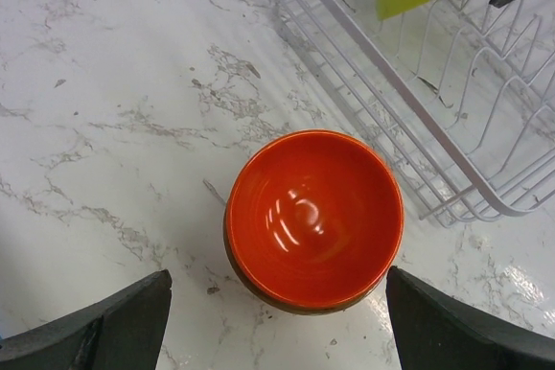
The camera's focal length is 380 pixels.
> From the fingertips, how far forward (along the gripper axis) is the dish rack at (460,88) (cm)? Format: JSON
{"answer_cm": 28.2}
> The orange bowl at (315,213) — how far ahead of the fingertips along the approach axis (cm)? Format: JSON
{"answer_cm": 9.5}
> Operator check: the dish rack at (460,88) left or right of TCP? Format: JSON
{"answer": "right"}
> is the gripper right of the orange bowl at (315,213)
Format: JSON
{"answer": false}
